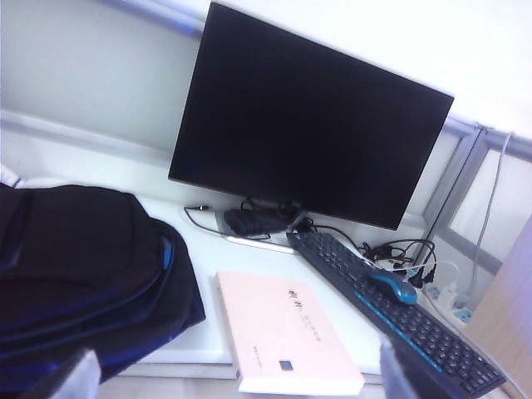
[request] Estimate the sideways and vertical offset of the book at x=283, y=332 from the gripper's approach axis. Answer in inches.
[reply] Go 0.8 inches to the right and 12.5 inches down.
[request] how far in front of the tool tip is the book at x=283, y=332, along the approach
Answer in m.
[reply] Roughly 0.290 meters.
